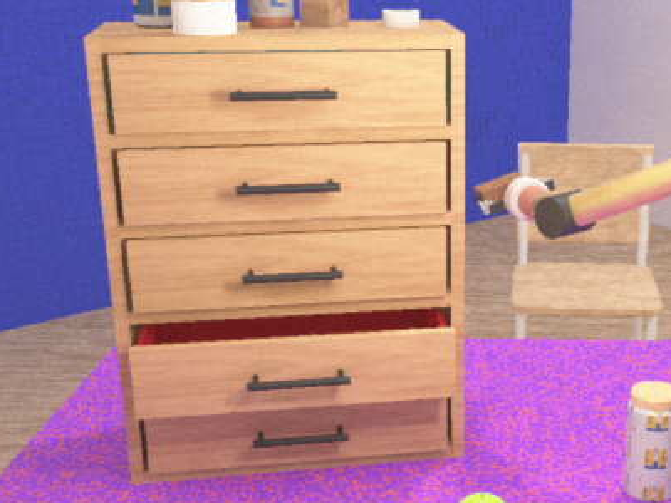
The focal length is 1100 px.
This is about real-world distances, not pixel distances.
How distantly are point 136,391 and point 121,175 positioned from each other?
0.871 feet

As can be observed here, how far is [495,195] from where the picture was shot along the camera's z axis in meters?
1.70

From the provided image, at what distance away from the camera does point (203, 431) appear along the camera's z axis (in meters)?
1.49

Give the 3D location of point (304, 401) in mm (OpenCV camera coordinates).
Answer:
(-39, 191, 1410)

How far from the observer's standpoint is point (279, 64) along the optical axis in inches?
53.57

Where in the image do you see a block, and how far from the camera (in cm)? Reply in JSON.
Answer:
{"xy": [324, 7], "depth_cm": 145.0}

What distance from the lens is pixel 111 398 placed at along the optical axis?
5.904 feet

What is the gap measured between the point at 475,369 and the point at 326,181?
0.58m

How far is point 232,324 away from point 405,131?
15.31 inches

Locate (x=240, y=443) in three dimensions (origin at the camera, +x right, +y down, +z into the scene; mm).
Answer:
(-126, 259, 1502)

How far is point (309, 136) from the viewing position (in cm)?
140.0

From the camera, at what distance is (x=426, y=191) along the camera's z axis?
4.649 feet

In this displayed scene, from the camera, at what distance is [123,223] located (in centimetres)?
142.5

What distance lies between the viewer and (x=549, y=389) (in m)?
1.75
